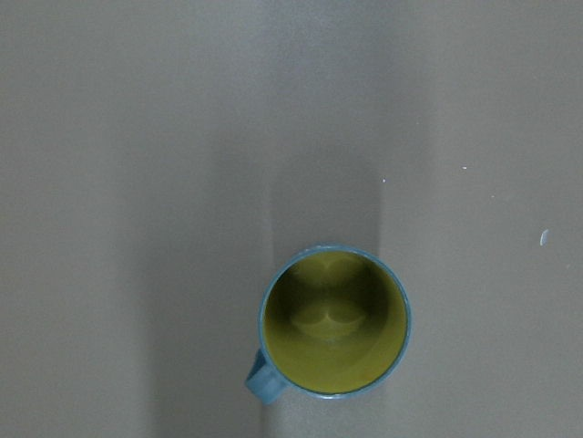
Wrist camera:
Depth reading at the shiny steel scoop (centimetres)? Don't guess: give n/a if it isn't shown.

n/a

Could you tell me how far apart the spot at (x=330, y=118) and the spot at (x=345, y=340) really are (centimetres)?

17.2 cm

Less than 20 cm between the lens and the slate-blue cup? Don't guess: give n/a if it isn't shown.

No

